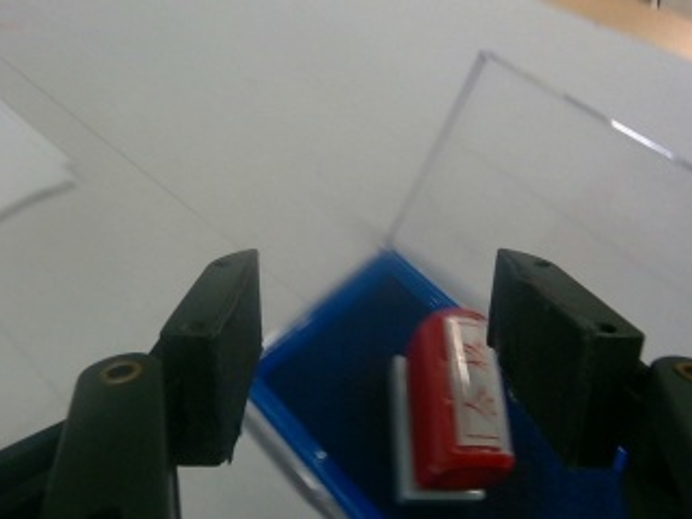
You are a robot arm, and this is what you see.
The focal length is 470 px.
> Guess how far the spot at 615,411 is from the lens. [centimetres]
7.4 centimetres
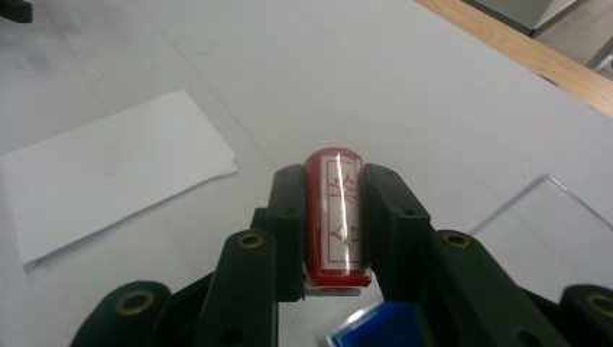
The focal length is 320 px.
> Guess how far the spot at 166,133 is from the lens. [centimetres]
26.7 centimetres
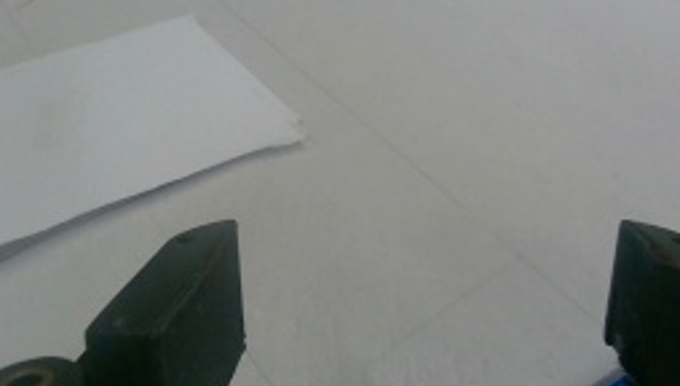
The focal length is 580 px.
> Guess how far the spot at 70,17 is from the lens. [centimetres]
30.0 centimetres
